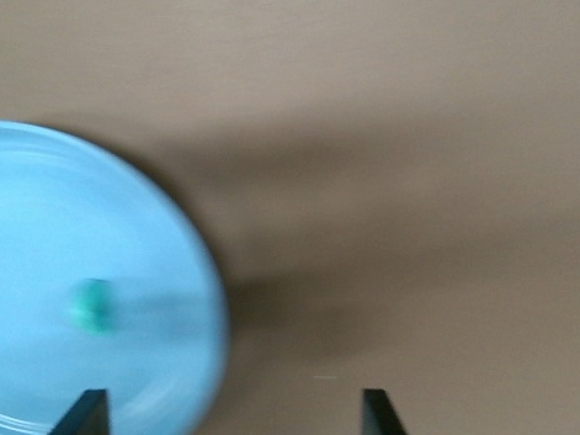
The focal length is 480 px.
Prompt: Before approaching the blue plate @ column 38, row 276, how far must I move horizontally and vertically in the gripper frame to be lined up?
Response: 11 cm to the left, 3 cm up.

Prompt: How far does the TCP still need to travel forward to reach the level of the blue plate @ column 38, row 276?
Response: Roughly 9 cm.

